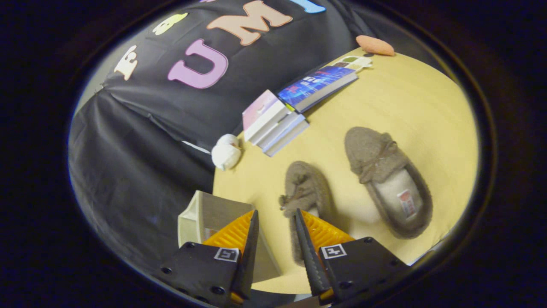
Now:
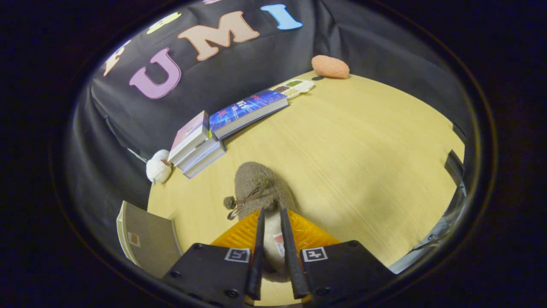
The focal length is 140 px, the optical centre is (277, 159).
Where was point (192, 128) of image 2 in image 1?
[264, 106]
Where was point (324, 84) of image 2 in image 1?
[379, 60]
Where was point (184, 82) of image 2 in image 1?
[233, 68]
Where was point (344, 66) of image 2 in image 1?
[388, 45]
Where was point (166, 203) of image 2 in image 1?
[239, 188]
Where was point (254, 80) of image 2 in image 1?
[306, 59]
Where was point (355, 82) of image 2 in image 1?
[403, 60]
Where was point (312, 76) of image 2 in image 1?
[362, 53]
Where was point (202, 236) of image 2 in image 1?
hidden
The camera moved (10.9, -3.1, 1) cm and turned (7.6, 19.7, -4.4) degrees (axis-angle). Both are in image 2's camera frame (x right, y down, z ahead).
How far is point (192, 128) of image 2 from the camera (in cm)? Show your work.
Match in image 1: (264, 106)
Lens distortion: too large to triangulate
Depth ≈ 39.3 cm
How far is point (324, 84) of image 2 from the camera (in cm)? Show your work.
Match in image 1: (379, 60)
Lens distortion: too large to triangulate
Depth ≈ 42.0 cm
